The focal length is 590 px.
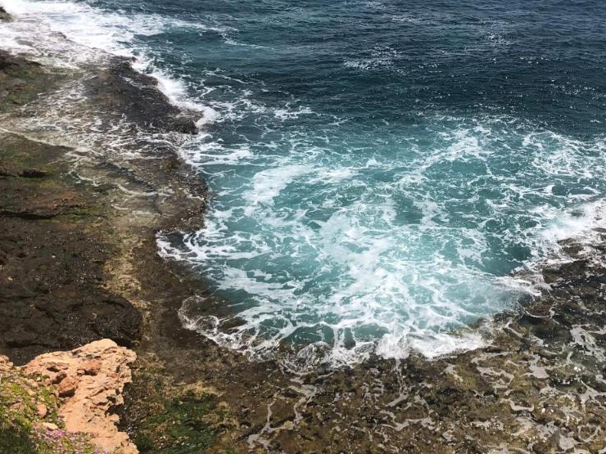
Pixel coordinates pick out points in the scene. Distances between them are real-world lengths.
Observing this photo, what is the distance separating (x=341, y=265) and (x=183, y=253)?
249 inches

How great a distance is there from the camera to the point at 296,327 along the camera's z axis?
21.3 metres

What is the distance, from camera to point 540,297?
22.0 metres

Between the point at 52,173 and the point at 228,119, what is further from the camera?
the point at 228,119

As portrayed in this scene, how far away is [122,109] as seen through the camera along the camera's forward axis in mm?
33976

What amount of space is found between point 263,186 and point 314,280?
23.9 ft

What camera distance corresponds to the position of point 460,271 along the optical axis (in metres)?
23.5

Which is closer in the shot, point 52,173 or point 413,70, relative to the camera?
point 52,173

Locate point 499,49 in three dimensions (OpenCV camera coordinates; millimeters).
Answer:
(15371, -13889, 43602)

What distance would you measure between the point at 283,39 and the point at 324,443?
34.9 meters

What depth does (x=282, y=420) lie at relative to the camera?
17900 millimetres

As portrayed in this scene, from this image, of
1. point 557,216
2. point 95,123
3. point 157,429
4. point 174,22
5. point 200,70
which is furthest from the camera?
point 174,22

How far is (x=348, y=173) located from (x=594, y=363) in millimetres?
14997

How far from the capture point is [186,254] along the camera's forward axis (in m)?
24.4

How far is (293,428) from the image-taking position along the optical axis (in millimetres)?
17669

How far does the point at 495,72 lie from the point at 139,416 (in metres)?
33.0

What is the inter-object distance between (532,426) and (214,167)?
63.3 feet

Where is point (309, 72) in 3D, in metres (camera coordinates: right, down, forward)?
(0.49, -10.74, 40.19)

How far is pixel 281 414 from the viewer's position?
711 inches

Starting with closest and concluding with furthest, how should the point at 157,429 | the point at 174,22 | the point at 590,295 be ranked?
1. the point at 157,429
2. the point at 590,295
3. the point at 174,22

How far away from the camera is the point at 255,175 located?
97.6 feet

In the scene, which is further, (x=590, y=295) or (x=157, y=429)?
(x=590, y=295)

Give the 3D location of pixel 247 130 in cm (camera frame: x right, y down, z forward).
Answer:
(-309, -552, 3364)
